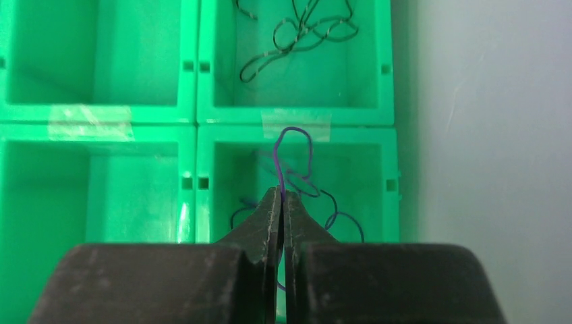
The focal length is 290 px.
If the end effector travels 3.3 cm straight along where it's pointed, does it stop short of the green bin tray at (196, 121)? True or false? True.
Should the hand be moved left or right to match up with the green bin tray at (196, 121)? Left.
